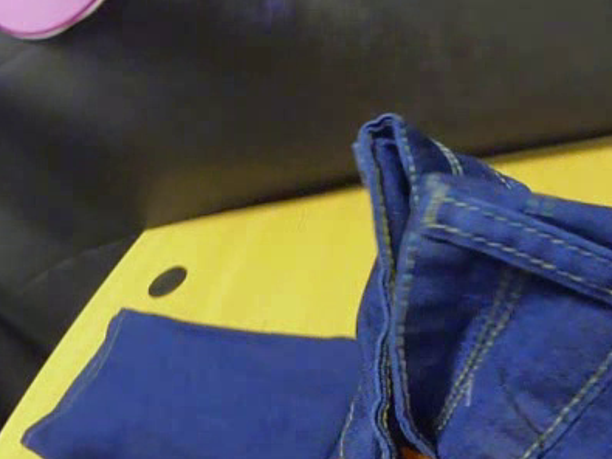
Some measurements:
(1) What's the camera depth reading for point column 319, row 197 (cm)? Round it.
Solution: 56 centimeters
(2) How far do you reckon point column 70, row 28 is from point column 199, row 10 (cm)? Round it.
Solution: 17 centimeters
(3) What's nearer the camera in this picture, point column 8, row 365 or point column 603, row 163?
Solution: point column 603, row 163
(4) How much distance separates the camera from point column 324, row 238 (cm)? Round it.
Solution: 50 centimeters
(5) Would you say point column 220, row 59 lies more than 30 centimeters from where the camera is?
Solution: yes
